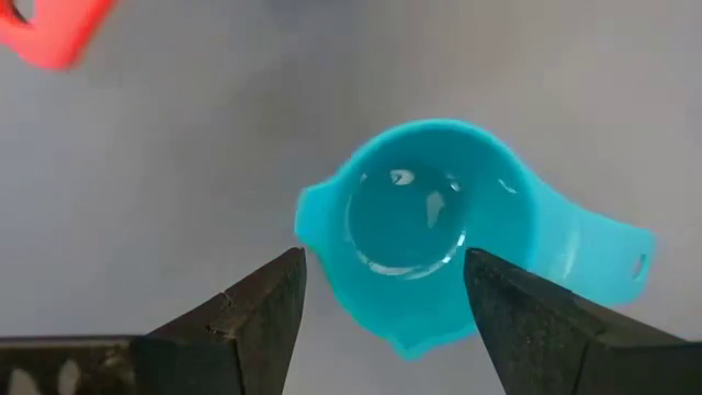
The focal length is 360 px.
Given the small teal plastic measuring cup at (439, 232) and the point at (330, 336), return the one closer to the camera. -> Going with the small teal plastic measuring cup at (439, 232).
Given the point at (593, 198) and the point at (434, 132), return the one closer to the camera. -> Going with the point at (434, 132).
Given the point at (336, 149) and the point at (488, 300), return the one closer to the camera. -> Going with the point at (488, 300).
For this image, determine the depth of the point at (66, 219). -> 166 mm from the camera.
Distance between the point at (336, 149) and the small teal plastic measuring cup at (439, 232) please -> Approximately 61 mm.
